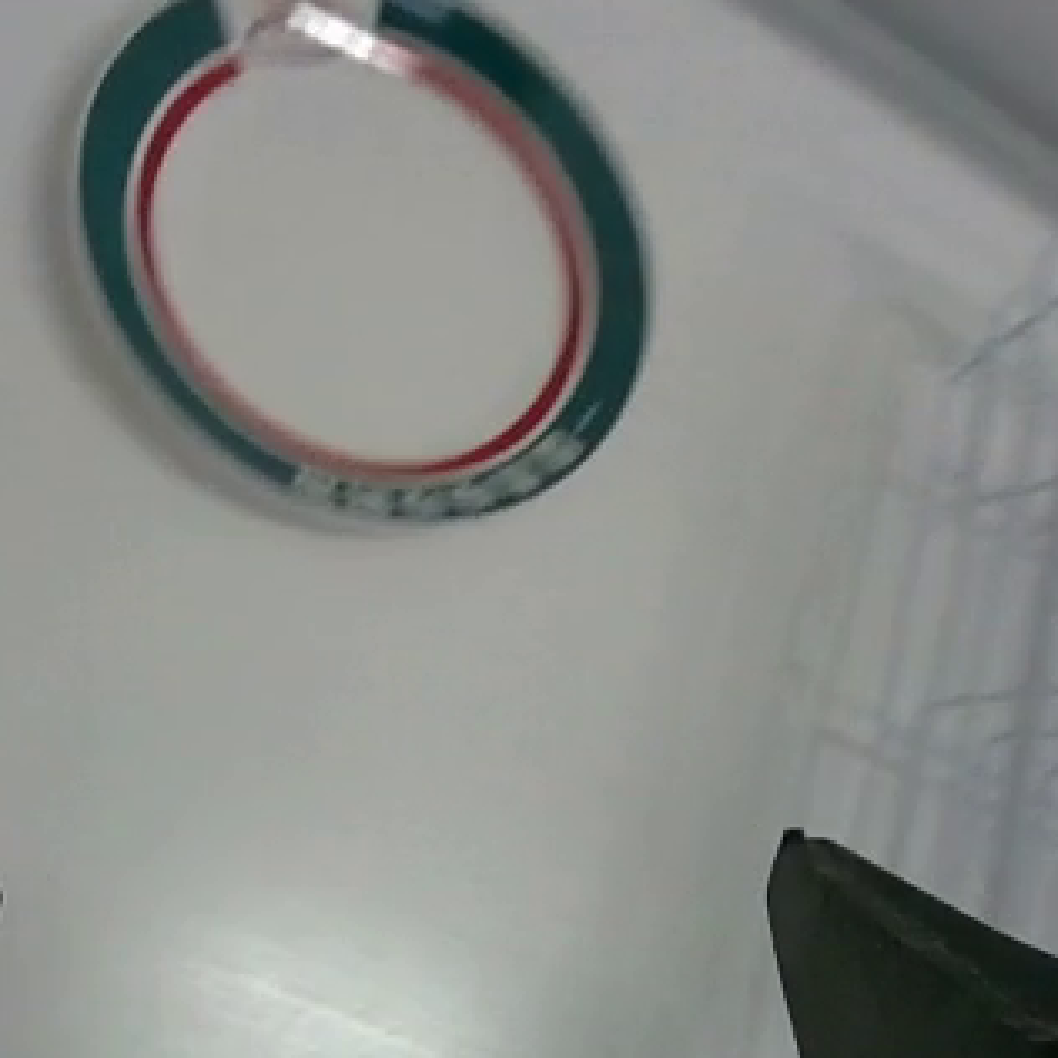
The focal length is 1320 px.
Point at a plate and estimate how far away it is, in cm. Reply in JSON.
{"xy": [366, 249], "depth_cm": 44.4}
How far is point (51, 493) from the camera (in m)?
0.39
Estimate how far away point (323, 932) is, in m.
0.40
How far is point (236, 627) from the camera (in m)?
0.40
